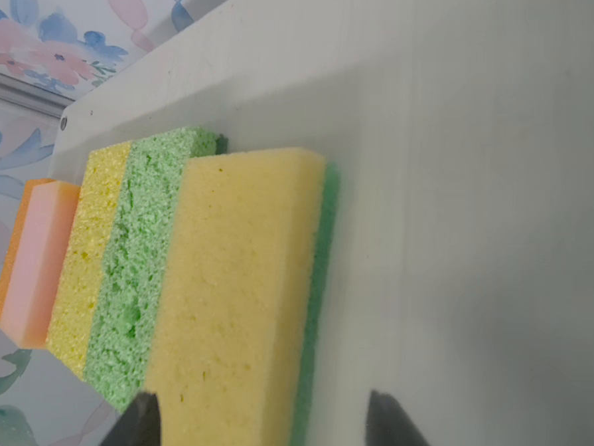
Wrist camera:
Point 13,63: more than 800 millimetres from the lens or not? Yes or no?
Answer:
no
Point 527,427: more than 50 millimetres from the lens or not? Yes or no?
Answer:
yes
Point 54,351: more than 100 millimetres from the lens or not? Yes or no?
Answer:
yes
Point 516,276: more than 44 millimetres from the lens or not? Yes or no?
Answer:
yes
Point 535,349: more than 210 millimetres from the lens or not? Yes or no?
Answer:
no
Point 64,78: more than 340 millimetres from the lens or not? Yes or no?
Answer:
yes
